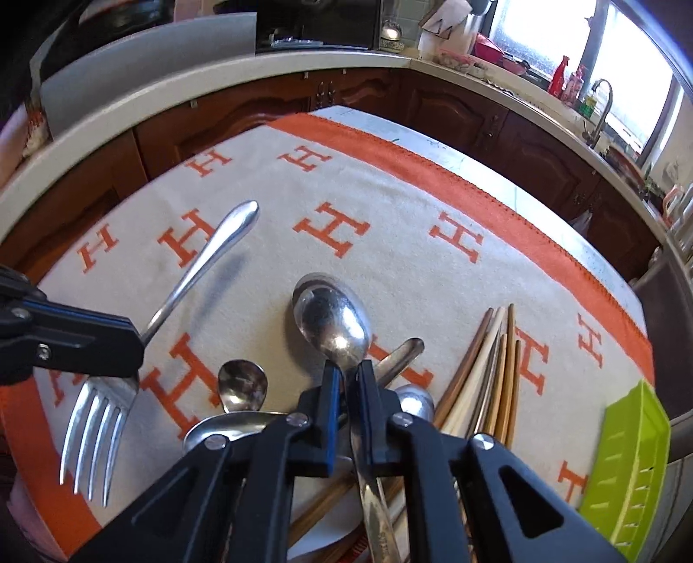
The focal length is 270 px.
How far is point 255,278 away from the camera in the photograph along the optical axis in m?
0.16

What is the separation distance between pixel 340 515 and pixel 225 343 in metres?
0.11

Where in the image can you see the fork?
(162, 315)

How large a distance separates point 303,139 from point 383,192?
13.8 centimetres

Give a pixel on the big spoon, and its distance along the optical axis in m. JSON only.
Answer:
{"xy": [334, 321], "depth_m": 0.124}

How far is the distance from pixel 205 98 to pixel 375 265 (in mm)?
348

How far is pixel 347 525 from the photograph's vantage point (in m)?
0.09

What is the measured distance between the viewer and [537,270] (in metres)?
0.21

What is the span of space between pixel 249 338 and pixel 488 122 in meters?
0.88

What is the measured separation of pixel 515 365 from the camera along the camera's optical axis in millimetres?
150

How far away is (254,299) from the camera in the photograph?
154 mm

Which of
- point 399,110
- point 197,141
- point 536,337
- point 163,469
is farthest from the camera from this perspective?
point 399,110

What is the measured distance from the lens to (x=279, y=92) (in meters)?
0.35

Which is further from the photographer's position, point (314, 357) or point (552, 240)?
point (552, 240)

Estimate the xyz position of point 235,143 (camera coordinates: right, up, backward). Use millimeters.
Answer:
(-136, 188, -260)

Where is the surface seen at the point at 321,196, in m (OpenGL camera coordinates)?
(-0.022, 0.087, -0.215)

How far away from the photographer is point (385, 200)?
22.4cm

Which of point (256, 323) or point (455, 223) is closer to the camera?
point (256, 323)

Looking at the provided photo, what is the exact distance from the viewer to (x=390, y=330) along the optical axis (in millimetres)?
155
